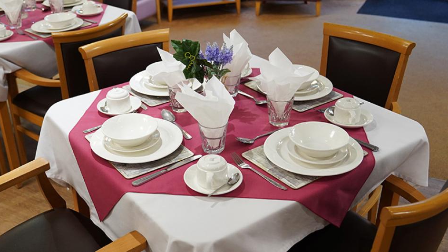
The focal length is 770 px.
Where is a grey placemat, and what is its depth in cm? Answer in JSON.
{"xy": [277, 170], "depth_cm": 209.0}
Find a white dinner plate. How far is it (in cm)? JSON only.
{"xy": [309, 169], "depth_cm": 206.8}
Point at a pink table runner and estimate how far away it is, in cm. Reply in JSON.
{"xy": [254, 185], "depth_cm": 203.6}
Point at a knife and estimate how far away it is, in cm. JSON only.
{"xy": [164, 170], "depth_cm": 211.1}
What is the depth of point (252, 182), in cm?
204.6
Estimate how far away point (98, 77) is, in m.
2.890
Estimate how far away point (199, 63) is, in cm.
230.6
